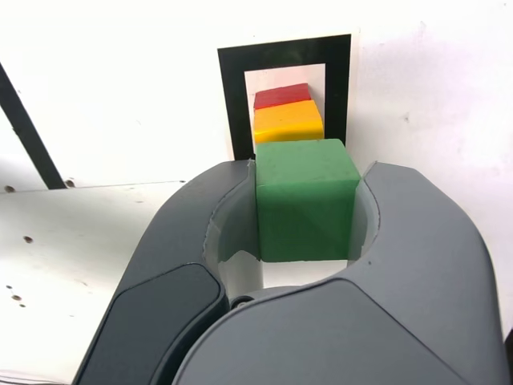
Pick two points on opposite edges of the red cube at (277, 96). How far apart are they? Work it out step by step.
Actual size ≈ 4.0 cm
Opposite edges: (255, 100), (309, 91)
Size in pixels = √((309 − 255)² + (100 − 91)²) = 55 px
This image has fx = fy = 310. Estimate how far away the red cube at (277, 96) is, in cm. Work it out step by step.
Distance = focal length × actual size / size in pixels = 310 × 4.0 / 55 = 22.5 cm
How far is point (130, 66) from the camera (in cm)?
24.0
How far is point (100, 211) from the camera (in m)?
0.319
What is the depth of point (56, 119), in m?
0.265
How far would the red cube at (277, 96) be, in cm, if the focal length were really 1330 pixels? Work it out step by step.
Distance = focal length × actual size / size in pixels = 1330 × 4.0 / 55 = 96.7 cm
